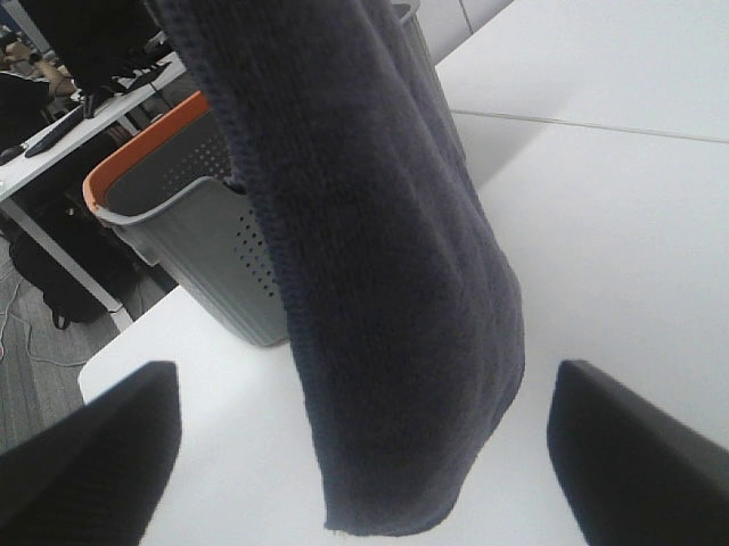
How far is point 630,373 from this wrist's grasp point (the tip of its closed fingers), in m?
0.274

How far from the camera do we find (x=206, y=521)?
16.02 inches

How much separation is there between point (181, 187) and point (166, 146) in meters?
0.041

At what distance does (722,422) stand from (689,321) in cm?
6.5

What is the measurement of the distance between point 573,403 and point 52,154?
1.412 meters

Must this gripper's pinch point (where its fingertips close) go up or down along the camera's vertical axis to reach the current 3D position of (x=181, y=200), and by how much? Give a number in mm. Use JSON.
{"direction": "up", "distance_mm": 66}

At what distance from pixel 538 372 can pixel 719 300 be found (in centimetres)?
11.5

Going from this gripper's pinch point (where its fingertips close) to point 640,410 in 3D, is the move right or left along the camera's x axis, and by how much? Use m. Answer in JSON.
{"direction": "right", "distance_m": 0.046}

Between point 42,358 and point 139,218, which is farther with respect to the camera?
point 42,358

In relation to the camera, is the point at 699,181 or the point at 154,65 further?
the point at 154,65

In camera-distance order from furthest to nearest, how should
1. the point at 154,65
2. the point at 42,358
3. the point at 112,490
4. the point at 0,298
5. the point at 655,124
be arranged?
the point at 0,298
the point at 42,358
the point at 154,65
the point at 655,124
the point at 112,490

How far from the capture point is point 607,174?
453 millimetres

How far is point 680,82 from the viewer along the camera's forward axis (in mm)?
489

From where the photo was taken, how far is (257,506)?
1.297ft

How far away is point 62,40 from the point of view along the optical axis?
1254mm

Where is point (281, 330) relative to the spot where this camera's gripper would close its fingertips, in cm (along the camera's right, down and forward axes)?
(-7.0, 3.4, 36.0)

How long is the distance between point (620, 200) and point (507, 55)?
27.7cm

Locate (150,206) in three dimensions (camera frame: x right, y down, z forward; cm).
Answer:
(-20.2, -4.4, 54.1)

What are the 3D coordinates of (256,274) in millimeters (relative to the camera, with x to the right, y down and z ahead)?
(-83, 17, 437)

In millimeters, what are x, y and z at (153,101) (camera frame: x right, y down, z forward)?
(-508, -364, 1378)

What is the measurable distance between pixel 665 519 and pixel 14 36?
1918 mm

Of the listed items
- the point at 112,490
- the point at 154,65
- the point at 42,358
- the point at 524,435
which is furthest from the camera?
the point at 42,358

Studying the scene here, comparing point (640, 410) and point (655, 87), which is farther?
point (655, 87)

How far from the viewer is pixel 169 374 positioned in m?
0.113

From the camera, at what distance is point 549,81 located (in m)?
0.570

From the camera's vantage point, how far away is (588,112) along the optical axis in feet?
1.693

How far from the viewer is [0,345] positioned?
2.050 metres
